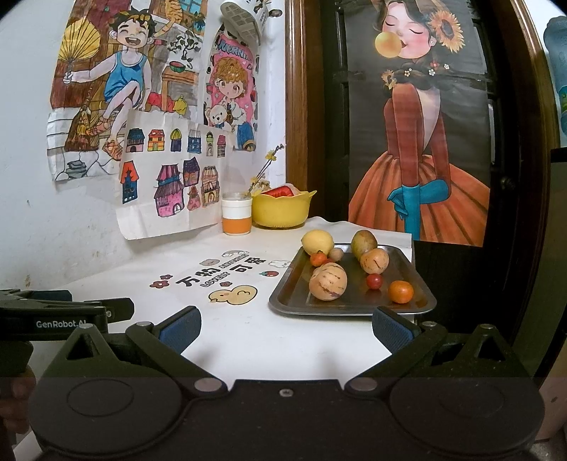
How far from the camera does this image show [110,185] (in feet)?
1.315

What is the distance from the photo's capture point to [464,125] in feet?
2.575

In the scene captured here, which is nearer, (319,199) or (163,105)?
(163,105)

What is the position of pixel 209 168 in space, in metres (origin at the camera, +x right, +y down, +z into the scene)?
(-0.196, -0.194, 0.641)

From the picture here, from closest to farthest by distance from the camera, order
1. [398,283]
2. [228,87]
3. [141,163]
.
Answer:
[398,283]
[141,163]
[228,87]

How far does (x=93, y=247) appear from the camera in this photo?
0.384 metres

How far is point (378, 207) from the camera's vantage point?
101.1 cm

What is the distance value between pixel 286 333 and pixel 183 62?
0.617m

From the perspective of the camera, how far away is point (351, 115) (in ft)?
3.127

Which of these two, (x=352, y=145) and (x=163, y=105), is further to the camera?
(x=352, y=145)

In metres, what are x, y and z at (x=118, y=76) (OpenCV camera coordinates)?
(-0.317, -0.316, 0.347)

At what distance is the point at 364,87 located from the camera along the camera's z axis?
900 millimetres

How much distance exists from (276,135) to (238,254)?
53.1cm

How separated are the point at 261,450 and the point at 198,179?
62.8cm

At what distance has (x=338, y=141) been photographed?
1004 millimetres

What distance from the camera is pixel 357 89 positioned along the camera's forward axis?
91.3 cm

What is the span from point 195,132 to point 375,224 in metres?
0.766

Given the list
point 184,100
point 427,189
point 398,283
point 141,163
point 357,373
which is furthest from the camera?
point 427,189

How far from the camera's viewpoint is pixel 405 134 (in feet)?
2.930

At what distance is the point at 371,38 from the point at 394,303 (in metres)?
1.093

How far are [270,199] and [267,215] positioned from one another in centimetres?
5.2

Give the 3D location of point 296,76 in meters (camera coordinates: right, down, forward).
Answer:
(0.033, -0.583, 0.786)

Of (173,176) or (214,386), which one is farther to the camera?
(173,176)
